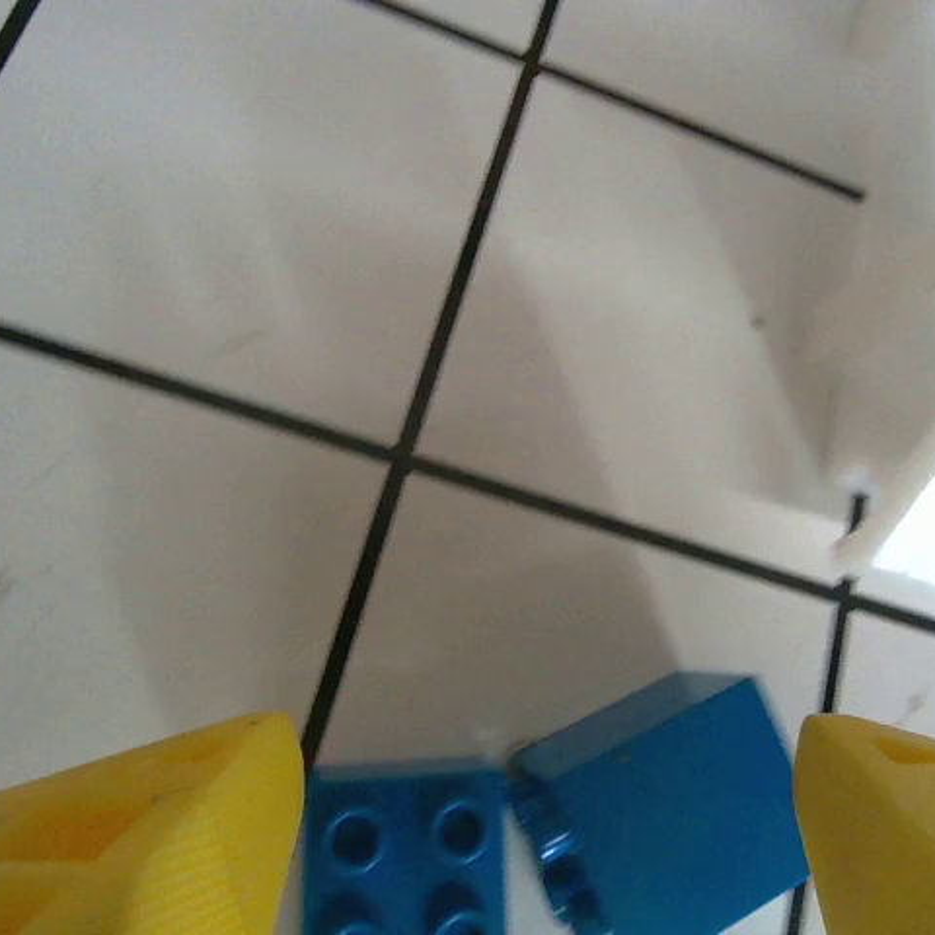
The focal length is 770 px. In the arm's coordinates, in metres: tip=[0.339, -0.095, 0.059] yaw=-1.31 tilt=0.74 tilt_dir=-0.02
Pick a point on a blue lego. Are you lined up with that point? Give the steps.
Blue lego: pixel (657, 817)
Spot straight below the gripper: (471, 721)
Gap right in the image ≈ 0.024 m
Gap up in the image ≈ -0.013 m
Image right, in the arm's axes = (cos(yaw), sin(yaw)) = (cos(-1.31), sin(-1.31)) = (0.258, -0.966)
Image up, in the arm's axes = (-sin(yaw), cos(yaw)) = (0.966, 0.258)
Move = gap right × image right + gap up × image up = 0.024 × (0.258, -0.966) + (-0.013) × (0.966, 0.258) = (-0.006, -0.027) m
New position = tip + move = (0.339, -0.095) + (-0.006, -0.027) = (0.333, -0.122) m
Length of the move = √((-0.006)² + (-0.027)²) = 0.028 m
Lined up (within 0.02 m)? 0.028 ≥ 0.02, so no
